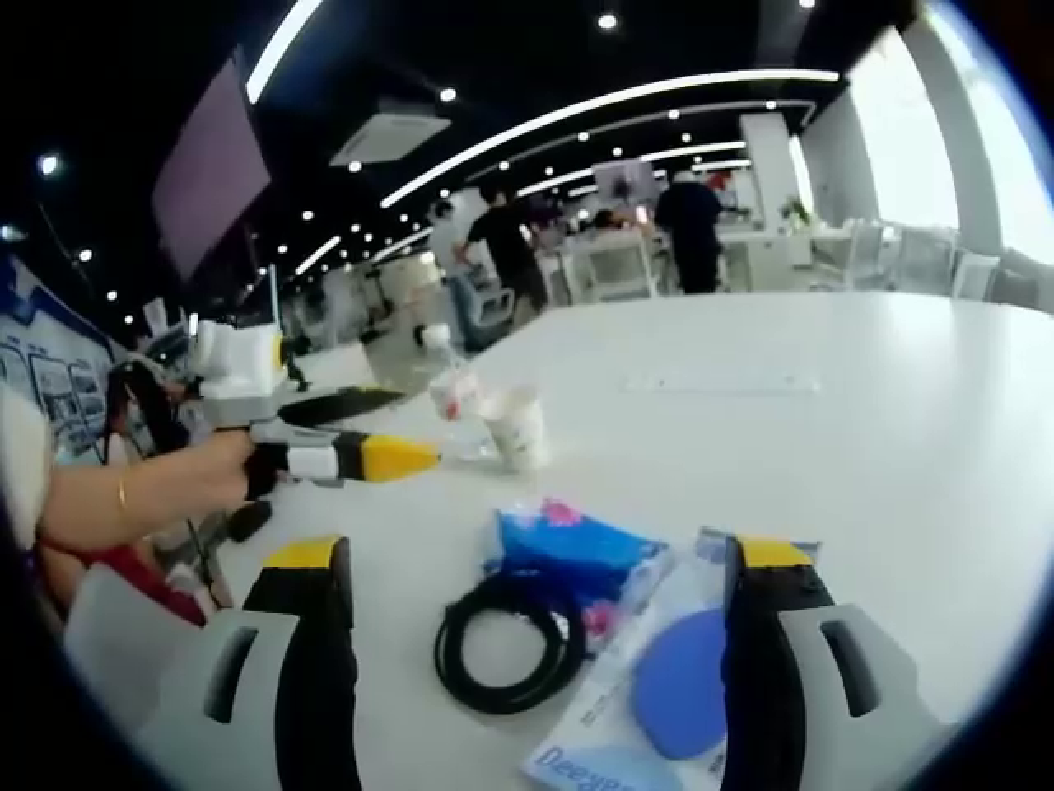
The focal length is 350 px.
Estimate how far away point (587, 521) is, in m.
0.287
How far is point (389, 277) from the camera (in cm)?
501.4
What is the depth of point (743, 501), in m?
0.256
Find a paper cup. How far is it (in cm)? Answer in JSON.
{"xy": [511, 412], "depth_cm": 39.8}
